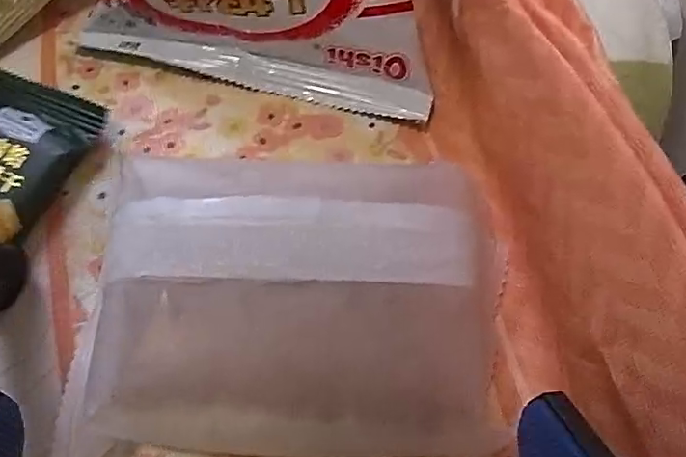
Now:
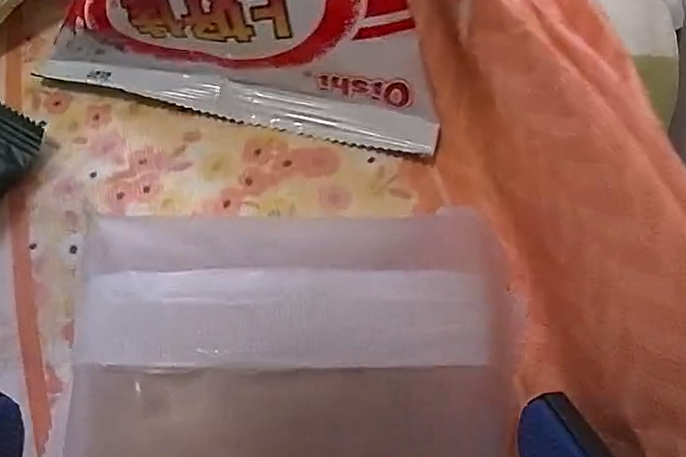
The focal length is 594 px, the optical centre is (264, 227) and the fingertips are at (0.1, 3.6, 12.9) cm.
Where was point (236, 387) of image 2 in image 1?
[252, 295]
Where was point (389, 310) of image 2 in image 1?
[387, 236]
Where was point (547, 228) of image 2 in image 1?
[524, 178]
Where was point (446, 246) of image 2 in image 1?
[437, 187]
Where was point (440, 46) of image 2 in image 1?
[436, 29]
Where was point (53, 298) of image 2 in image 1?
[82, 238]
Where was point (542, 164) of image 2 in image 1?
[520, 122]
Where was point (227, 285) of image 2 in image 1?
[246, 210]
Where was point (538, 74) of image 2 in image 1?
[516, 44]
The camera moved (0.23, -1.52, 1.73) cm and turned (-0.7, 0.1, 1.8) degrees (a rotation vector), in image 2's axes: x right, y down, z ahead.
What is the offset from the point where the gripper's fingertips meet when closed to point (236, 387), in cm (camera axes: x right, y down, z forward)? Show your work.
Same point in image 1: (252, 295)
Lens distortion: small
With the camera's turn undone = (252, 295) rotated by (0.7, -0.1, -1.8) degrees = (253, 288)
Disparity in y = 288 - 387 = -99 px
Pixels from centre = 288 - 227 = 61 px
Depth = (focal length × move down - pixels from centre × move ahead) / disparity = (594 × (-1.52) - 61 × 1.73) / (-99) = (-902.88 - 105.53) / (-99) = -1008.41 / (-99) = 10.2 cm
Right of the camera = (x - centre x) × depth / focal length = (236 - 264) × 10.2 / 594 = -0.5 cm
Down from the camera = (y - centre y) × depth / focal length = (387 - 227) × 10.2 / 594 = 2.7 cm
From the fingertips = (right, down, depth) - fingertips = (-0.5, 2.7, 10.2) - (0.1, 3.6, 12.9) = (-0.6, -0.9, -2.7) cm
Between the fingers? maybe
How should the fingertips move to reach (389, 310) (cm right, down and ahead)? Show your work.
Same point in image 1: (387, 236)
Lens distortion: small
With the camera's turn undone = (387, 236) rotated by (0.7, -0.1, -1.8) degrees = (386, 225)
Disparity in y = 225 - 310 = -85 px
Pixels from centre = 225 - 227 = -2 px
Depth = (focal length × move down - pixels from centre × move ahead) / disparity = (594 × (-1.52) - (-2) × 1.73) / (-85) = (-902.88 - (-3.46)) / (-85) = -899.42 / (-85) = 10.6 cm
Right of the camera = (x - centre x) × depth / focal length = (389 - 264) × 10.6 / 594 = 2.2 cm
Down from the camera = (y - centre y) × depth / focal length = (310 - 227) × 10.6 / 594 = 1.5 cm
From the fingertips = (right, down, depth) - fingertips = (2.2, 1.5, 10.6) - (0.1, 3.6, 12.9) = (2.1, -2.1, -2.3) cm
Between the fingers? no
